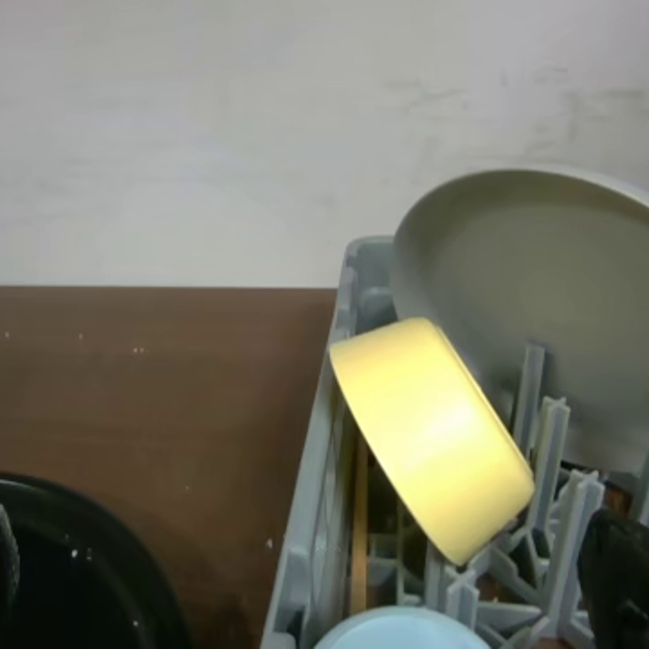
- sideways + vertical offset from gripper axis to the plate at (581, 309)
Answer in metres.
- right by 0.145 metres, down by 0.043 metres
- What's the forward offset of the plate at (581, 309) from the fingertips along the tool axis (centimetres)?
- 19.7 centimetres
